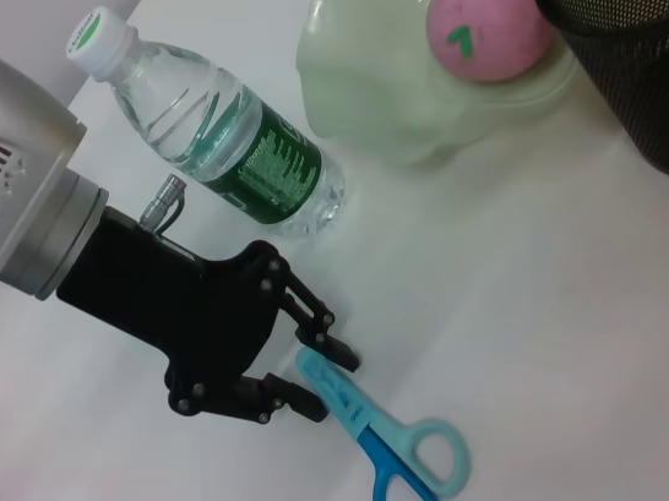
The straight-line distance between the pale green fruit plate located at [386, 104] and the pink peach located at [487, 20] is 0.087 m.
